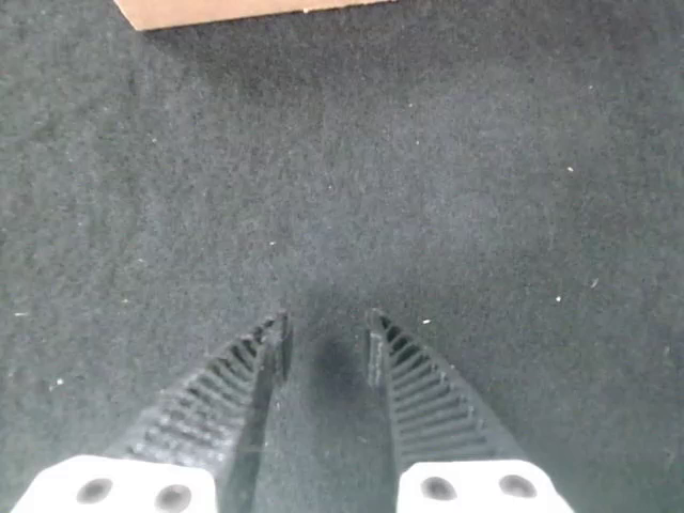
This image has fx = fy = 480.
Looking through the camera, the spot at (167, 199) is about 14 centimetres away.
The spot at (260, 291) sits 14 centimetres from the camera.
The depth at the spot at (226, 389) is 10 centimetres.
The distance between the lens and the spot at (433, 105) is 15 centimetres.
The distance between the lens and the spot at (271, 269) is 14 centimetres.
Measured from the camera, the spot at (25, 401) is 14 centimetres away.
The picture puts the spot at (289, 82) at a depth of 15 centimetres.
